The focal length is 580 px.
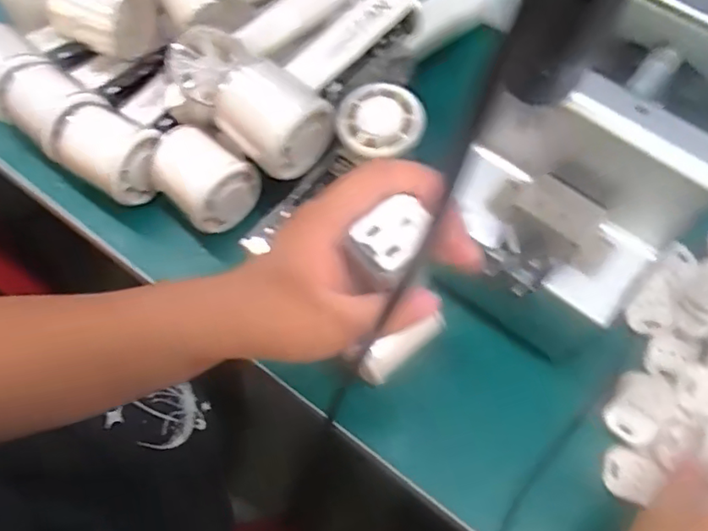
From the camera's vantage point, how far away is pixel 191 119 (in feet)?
1.350

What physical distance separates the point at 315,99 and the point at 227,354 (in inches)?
6.91

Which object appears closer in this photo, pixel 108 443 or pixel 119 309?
pixel 119 309

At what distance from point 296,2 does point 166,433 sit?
382mm

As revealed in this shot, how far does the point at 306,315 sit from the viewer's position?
264mm

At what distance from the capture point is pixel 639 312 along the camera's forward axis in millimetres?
395

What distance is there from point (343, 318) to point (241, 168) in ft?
0.566

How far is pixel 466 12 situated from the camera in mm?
498

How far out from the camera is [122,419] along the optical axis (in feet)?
1.669

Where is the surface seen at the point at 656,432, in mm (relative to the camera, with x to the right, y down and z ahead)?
(186, 105, 360)

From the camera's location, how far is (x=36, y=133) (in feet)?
1.409

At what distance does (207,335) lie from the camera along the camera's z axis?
11.19 inches

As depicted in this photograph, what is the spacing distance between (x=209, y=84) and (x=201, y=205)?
3.12 inches

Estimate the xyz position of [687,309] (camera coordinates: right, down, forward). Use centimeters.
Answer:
(21.8, 3.1, 39.3)

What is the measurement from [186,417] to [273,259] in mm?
343

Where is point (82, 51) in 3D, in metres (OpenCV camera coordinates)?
(-0.213, -0.165, 0.454)

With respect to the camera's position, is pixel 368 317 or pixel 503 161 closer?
pixel 368 317

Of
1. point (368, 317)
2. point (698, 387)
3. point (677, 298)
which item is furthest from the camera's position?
point (677, 298)

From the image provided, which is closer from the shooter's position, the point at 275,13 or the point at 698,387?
the point at 698,387

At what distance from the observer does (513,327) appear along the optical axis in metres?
0.391

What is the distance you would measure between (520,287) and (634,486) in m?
0.147

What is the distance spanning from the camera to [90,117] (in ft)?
1.360

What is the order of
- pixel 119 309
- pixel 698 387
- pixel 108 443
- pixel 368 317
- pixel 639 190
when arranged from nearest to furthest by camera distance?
pixel 368 317 < pixel 119 309 < pixel 639 190 < pixel 698 387 < pixel 108 443
